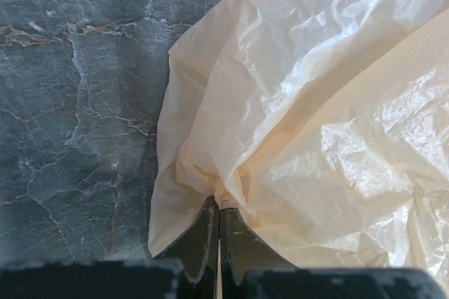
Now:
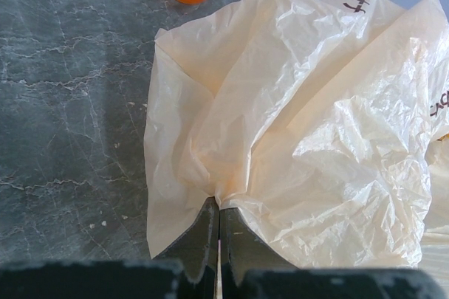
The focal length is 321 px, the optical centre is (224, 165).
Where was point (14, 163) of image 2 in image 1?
[144, 107]
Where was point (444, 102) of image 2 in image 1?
out of view
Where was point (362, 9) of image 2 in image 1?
out of view
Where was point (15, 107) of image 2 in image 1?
[153, 48]
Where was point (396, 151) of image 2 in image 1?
out of view
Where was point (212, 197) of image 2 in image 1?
moved
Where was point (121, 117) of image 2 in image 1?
hidden
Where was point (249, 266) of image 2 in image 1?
on the gripper
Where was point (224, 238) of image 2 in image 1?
on the gripper
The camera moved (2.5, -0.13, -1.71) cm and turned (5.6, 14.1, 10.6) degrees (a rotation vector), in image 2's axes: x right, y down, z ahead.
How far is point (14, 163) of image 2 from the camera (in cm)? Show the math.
Same point in image 1: (144, 107)
Lens distortion: small
Corrected for the turn = (144, 107) rotated by (-5.6, -14.1, -10.6) degrees = (47, 159)
Parallax in x = 47 - 14 = 33 px
Pixels from centre = 47 - 224 = -177 px
Depth = (focal length * move right - pixels from centre * move ahead) / parallax = (321 * 2.5 - (-177) * (-1.71)) / 33 = (802.5 - 302.67) / 33 = 499.83 / 33 = 15.1 cm
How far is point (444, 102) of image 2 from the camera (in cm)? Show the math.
Same point in image 1: out of view, so can't triangulate
Estimated depth ~ 20.1 cm
